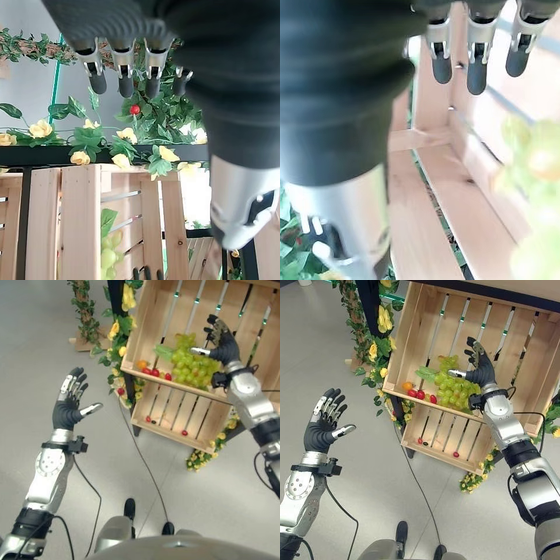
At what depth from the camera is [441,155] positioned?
42.8cm

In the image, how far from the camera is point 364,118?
0.058 meters

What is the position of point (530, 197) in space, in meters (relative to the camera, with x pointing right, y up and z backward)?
(0.062, -0.032, -0.135)

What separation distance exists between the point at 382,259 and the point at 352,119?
5.1 centimetres

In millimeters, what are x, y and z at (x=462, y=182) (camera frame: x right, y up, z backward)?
(67, -66, -387)

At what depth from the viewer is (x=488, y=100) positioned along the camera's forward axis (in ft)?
1.056

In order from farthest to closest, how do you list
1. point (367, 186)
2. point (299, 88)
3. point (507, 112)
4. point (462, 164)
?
point (462, 164) > point (507, 112) > point (367, 186) > point (299, 88)

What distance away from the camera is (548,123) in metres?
0.104

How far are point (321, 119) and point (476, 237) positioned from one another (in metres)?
0.312

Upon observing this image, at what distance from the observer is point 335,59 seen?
0.048 metres

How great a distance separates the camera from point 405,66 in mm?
59

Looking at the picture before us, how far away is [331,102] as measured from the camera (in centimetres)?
5.2

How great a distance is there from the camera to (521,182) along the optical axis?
0.545ft

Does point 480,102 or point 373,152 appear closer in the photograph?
point 373,152

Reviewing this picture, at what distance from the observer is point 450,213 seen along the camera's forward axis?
1.148ft

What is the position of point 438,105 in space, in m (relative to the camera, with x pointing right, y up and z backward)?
(0.031, 0.058, -0.421)

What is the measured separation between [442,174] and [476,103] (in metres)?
0.125

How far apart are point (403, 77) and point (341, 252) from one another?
56mm

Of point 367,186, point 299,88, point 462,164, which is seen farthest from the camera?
point 462,164

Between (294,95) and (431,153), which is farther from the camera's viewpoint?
(431,153)

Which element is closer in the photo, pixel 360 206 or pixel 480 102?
pixel 360 206
